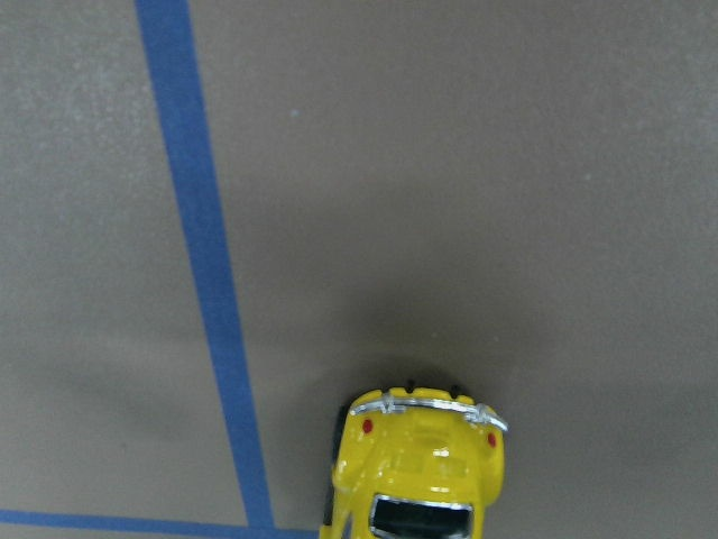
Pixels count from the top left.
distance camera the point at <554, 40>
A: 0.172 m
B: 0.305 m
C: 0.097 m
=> C
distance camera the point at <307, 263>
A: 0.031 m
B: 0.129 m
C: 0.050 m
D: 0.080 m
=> B
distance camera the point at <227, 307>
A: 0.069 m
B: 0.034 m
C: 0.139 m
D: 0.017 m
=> C
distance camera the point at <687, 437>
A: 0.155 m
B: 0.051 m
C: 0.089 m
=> A
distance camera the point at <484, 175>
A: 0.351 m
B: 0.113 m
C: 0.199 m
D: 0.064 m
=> B
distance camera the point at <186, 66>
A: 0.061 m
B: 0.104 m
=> B
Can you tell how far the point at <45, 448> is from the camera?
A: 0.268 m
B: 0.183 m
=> B
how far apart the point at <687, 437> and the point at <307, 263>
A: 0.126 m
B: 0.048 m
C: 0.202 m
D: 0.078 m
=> A
